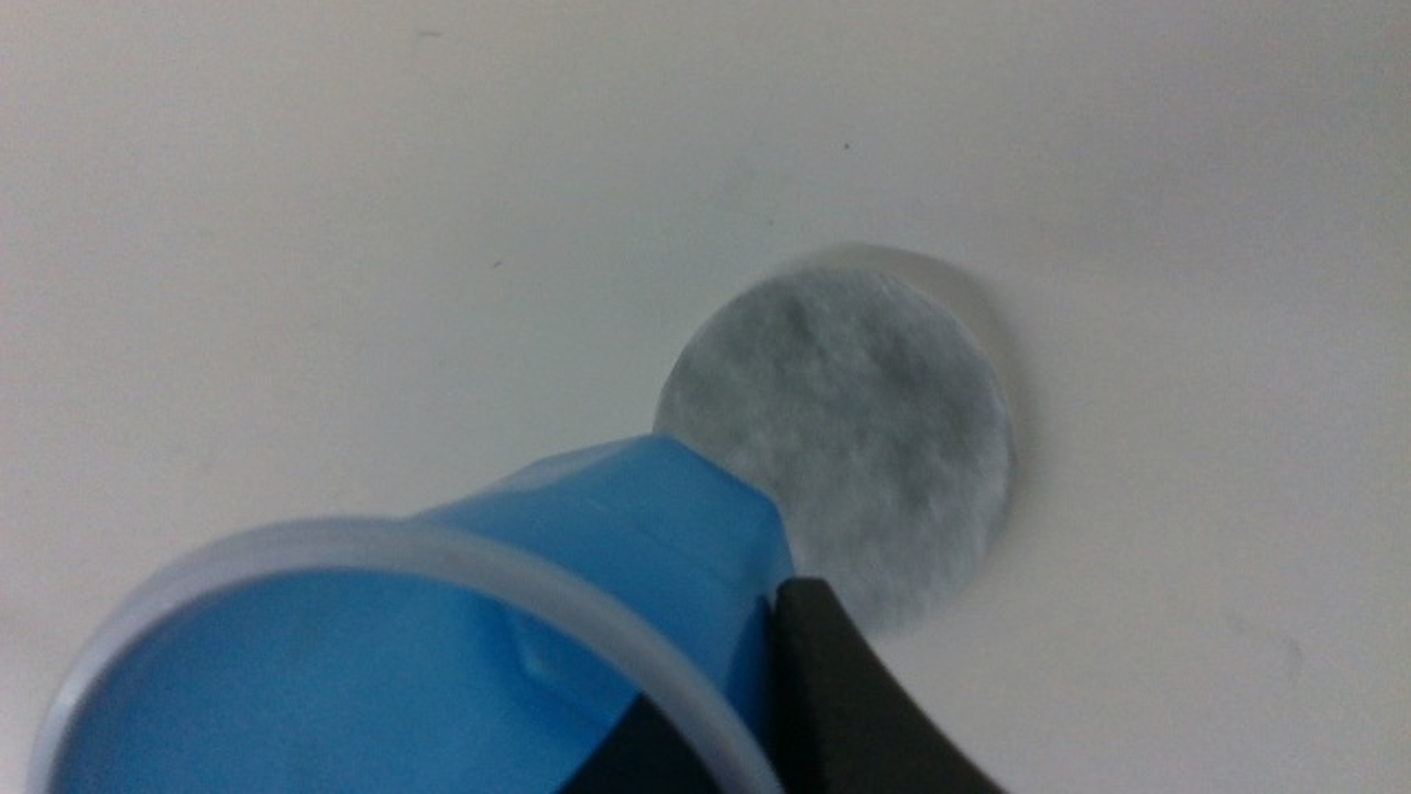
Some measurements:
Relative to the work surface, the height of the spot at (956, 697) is 0.0 centimeters.
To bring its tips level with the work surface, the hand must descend 12.9 centimeters.
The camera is 24.5 centimeters above the work surface.
